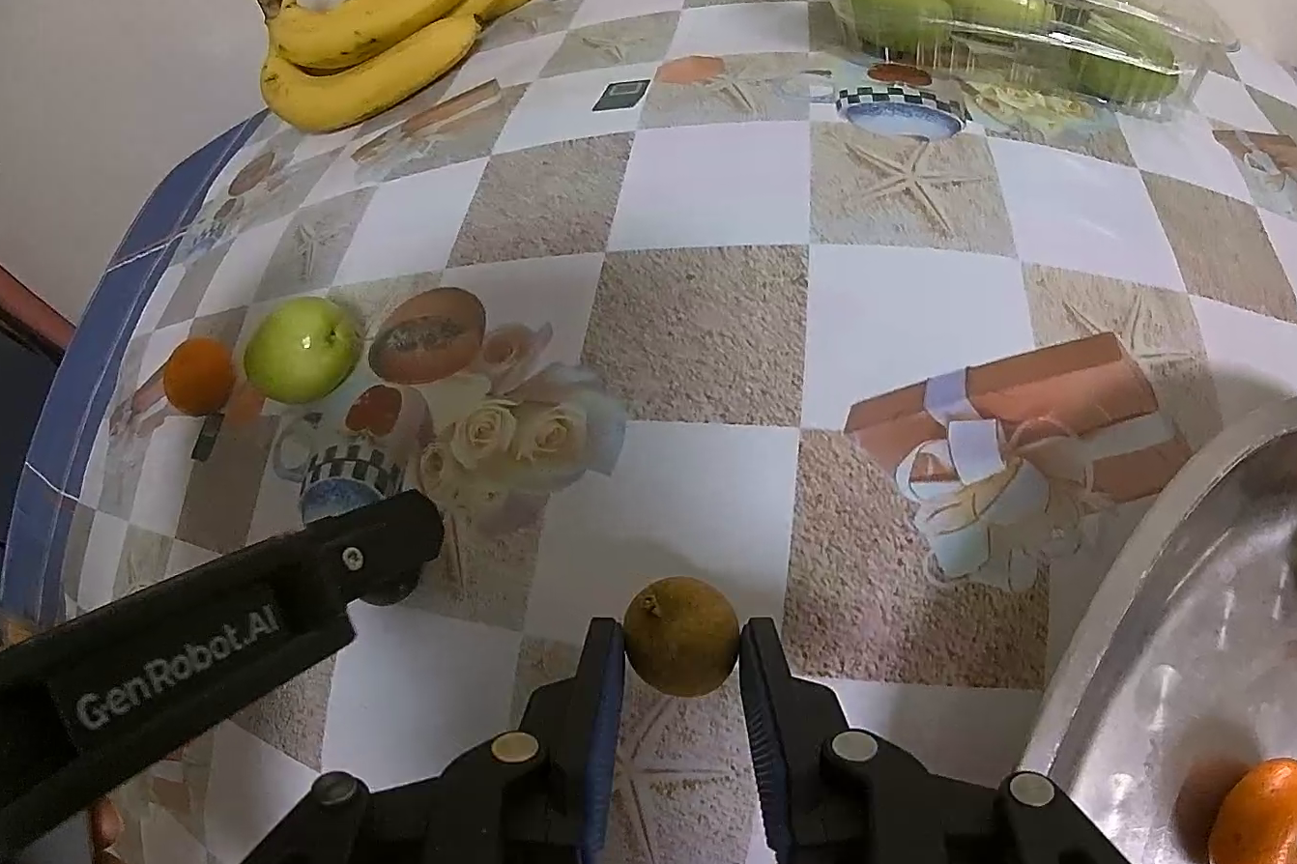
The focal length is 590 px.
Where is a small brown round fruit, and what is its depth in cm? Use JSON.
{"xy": [679, 623], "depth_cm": 11.6}
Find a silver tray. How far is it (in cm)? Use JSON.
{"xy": [1141, 685], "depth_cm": 10.8}
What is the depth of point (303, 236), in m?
0.247
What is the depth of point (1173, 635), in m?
0.109
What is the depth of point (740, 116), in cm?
19.7
